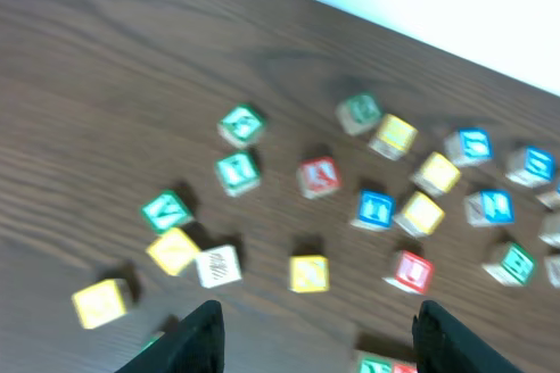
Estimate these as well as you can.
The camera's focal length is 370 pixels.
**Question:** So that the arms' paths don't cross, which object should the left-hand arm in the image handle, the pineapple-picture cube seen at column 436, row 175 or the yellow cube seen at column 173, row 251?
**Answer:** the yellow cube

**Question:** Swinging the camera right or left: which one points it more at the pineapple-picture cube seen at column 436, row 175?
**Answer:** right

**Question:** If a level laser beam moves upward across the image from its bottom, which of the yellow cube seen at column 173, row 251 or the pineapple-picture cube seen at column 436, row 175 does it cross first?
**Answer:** the yellow cube

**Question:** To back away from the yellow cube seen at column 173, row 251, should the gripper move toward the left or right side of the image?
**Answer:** right

